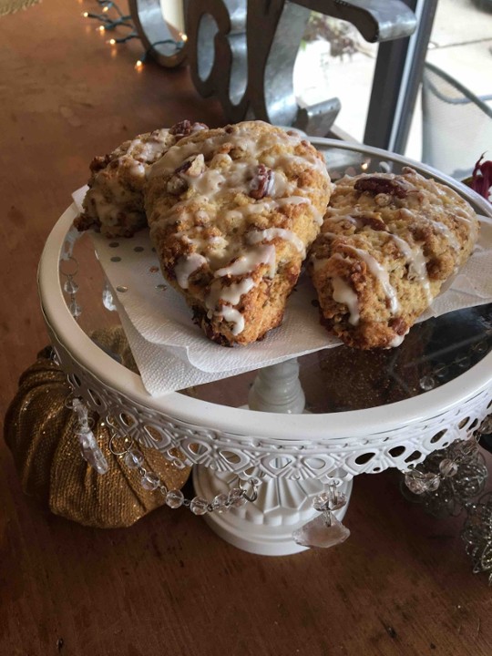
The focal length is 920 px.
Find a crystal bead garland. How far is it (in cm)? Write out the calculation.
Pixel: (177, 494)
Opposite edges: (109, 450), (239, 507)
Apparent span = √((239 − 109)² + (507 − 450)²) = 142 px
Actual span ≈ 7.2 cm
Distance from the camera = focal length × actual span ÷ apparent span = 920 × 7.2 ÷ 142 = 46.6 cm
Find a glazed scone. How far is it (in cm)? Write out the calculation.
Pixel: (236, 223)
Opposite edges: (221, 343), (251, 121)
Apparent span = √((251 − 221)² + (343 − 121)²) = 224 px
Actual span ≈ 10.3 cm
Distance from the camera = focal length × actual span ÷ apparent span = 920 × 10.3 ÷ 224 = 42.3 cm
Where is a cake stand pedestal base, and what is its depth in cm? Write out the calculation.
Pixel: (264, 513)
Opposite edges: (195, 491), (343, 517)
Apparent span = √((343 − 195)² + (517 − 491)²) = 150 px
Actual span ≈ 9.2 cm
Distance from the camera = focal length × actual span ÷ apparent span = 920 × 9.2 ÷ 150 = 56.4 cm
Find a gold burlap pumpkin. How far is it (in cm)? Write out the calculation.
Pixel: (64, 457)
Opposite edges: (22, 375), (131, 523)
Apparent span = √((131 − 22)² + (523 − 375)²) = 184 px
Actual span ≈ 11.1 cm
Distance from the camera = focal length × actual span ÷ apparent span = 920 × 11.1 ÷ 184 = 55.5 cm
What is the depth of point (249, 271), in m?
0.408
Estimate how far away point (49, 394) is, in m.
0.566
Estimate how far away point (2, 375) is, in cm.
67.1
